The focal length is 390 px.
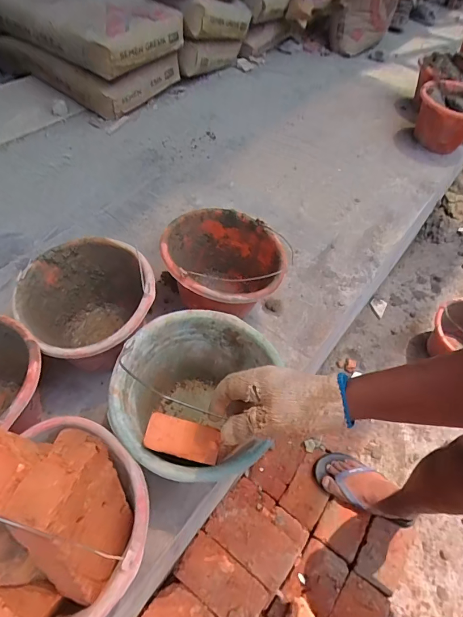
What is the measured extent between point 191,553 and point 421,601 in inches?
22.12

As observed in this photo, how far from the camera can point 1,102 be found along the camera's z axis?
1.16m

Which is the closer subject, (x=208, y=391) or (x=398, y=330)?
(x=208, y=391)

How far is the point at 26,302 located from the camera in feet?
2.24

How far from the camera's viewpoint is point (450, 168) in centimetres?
128.1

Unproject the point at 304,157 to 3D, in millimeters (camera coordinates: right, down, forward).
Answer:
(237, -485, 1268)

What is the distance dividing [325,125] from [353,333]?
77.2cm

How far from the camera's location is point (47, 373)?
2.272 ft

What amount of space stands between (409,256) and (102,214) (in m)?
1.22

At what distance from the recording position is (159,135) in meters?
1.29

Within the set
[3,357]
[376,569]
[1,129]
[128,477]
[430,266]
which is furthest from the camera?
[430,266]

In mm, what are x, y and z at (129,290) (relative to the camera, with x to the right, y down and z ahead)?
(-218, -38, 844)

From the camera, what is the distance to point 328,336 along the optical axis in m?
0.85

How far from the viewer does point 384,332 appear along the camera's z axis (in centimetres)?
139.1

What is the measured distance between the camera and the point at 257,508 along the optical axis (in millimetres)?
985

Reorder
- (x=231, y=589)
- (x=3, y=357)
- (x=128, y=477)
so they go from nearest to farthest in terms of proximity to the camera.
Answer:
(x=128, y=477) < (x=3, y=357) < (x=231, y=589)

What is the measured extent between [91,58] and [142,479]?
3.789 feet

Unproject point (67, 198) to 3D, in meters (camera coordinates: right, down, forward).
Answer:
(-0.428, -0.286, 1.025)

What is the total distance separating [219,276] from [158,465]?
512mm

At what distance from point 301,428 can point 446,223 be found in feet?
5.19

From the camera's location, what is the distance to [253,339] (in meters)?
0.66

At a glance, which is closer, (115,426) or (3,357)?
(115,426)

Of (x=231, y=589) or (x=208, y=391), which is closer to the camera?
(x=208, y=391)
